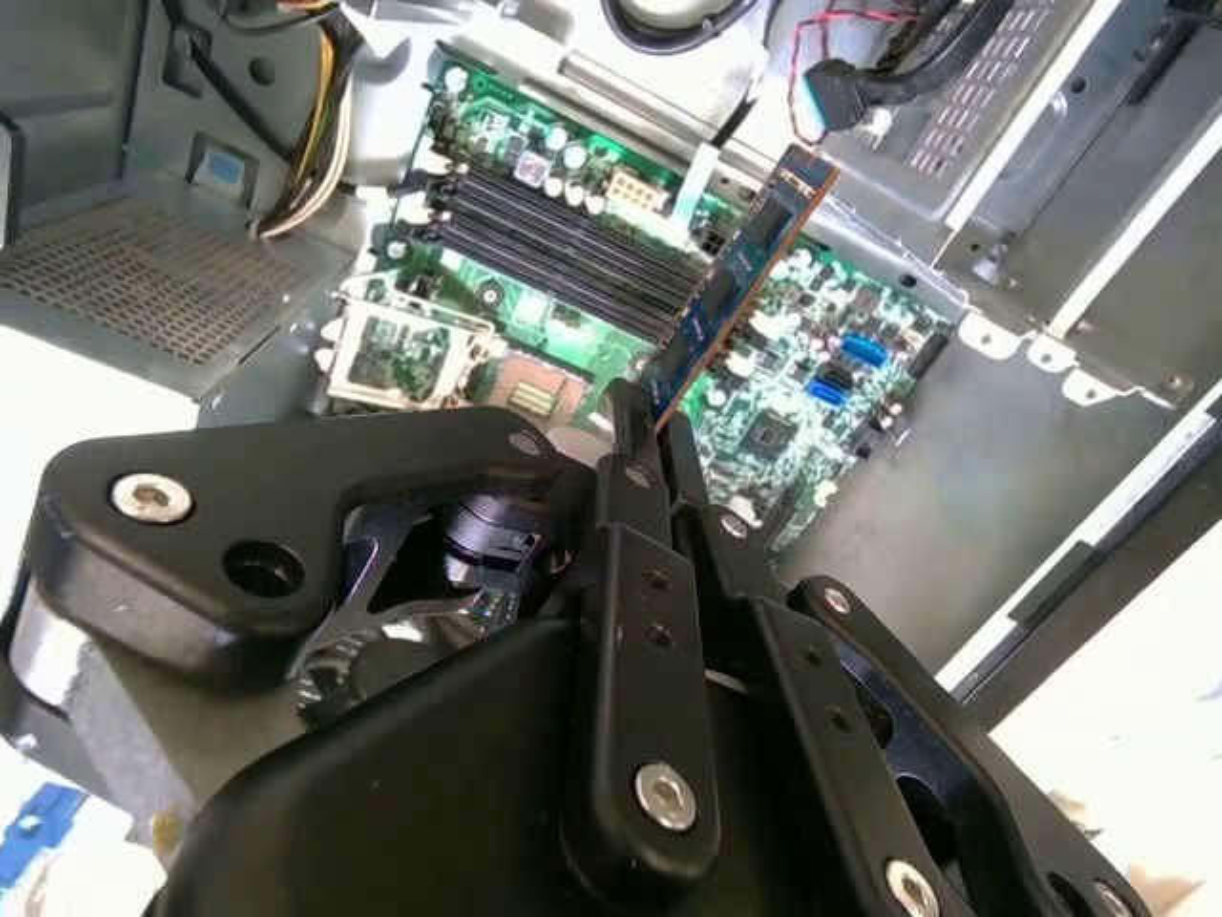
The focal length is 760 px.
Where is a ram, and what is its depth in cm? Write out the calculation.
Location: (736, 287)
Edge pixels: (653, 401), (816, 156)
Size in the image = √((816 - 653)² + (401 - 156)²) = 294 px
Physical size ≈ 5.8 cm
Depth = focal length × physical size / size in the image = 760 × 5.8 / 294 = 15.0 cm
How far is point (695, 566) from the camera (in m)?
0.119
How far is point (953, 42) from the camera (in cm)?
20.9
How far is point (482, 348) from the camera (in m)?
0.338
